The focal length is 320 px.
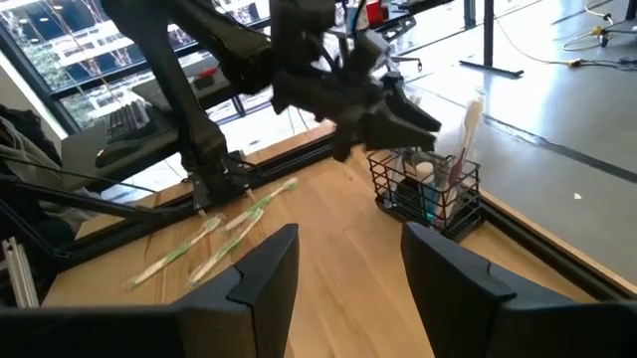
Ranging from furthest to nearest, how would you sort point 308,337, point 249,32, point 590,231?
1. point 590,231
2. point 249,32
3. point 308,337

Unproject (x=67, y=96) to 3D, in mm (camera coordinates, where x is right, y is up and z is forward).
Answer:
(-2517, 802, 3113)

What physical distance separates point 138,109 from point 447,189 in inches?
47.20

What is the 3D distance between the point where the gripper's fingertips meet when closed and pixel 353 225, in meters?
0.436

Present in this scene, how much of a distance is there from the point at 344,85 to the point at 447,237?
0.817 ft

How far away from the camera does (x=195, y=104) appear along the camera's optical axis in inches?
23.51

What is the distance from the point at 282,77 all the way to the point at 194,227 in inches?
16.10

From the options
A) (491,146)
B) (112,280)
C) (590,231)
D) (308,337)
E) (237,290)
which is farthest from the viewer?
(491,146)

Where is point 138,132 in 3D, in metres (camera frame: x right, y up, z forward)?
(-0.591, 0.147, 1.019)

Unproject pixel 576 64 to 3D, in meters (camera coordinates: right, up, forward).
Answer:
(2.141, 0.975, 2.705)

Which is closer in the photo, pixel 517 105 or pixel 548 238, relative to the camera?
pixel 548 238

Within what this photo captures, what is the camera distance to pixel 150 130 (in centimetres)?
101.8

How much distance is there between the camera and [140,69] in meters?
3.330

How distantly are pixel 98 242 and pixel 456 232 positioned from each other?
2.368 feet

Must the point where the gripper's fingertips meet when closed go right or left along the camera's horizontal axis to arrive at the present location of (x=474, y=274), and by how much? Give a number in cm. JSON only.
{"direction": "right", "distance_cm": 2.1}

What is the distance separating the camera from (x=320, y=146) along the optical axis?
2.582 feet

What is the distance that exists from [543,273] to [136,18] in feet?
2.118

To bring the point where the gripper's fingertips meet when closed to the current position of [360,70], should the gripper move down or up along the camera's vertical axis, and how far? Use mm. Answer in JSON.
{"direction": "up", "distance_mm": 140}

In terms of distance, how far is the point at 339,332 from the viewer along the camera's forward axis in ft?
1.277

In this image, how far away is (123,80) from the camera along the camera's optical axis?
3285 mm

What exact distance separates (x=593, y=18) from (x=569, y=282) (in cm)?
437.9

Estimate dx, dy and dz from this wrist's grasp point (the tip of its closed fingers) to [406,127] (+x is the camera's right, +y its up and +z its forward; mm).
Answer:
(79, 74, 241)

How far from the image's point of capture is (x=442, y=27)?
4019mm

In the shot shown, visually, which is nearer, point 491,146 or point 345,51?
point 345,51

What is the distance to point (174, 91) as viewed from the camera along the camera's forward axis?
55.8 centimetres

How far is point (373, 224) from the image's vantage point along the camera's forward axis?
0.529m

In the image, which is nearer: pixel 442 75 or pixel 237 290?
pixel 237 290
